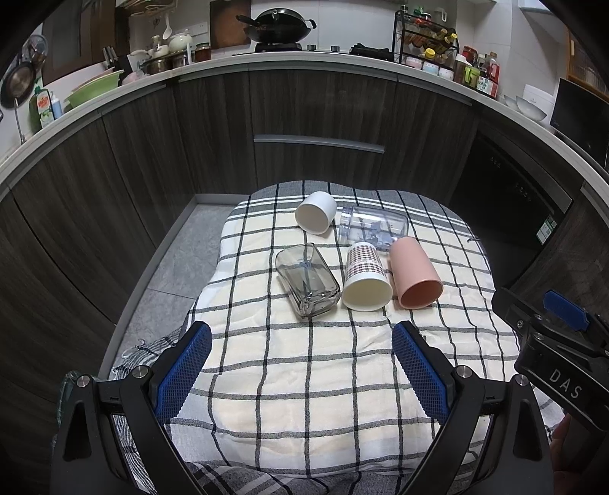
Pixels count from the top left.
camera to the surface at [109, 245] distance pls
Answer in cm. 62.5
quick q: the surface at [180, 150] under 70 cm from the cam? No
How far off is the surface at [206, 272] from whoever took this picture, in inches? 39.0
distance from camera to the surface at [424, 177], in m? 0.973
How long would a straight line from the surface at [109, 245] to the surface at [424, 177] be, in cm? 137.0
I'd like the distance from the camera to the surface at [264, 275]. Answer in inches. 14.9
